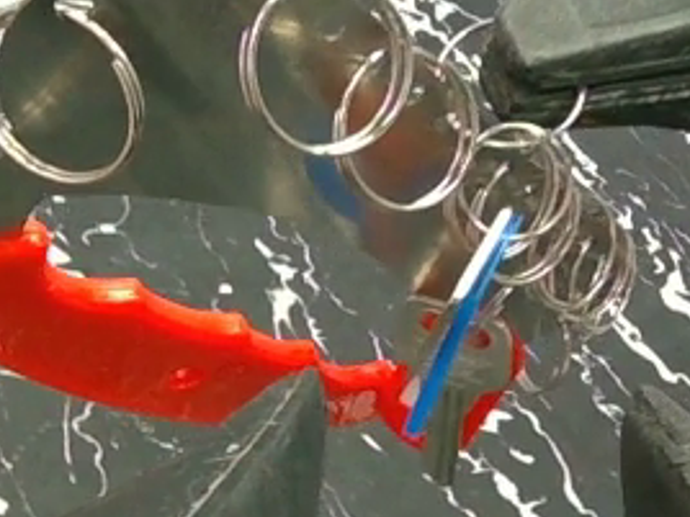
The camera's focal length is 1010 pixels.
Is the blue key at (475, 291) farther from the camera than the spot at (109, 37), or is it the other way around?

The blue key at (475, 291).

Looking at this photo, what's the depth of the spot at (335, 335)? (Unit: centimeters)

Roughly 45.5 cm from the viewpoint.

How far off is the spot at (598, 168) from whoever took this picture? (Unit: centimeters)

Looks like 60.2 cm.

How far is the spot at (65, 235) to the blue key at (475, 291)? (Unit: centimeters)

Around 33.0 cm, point to point.

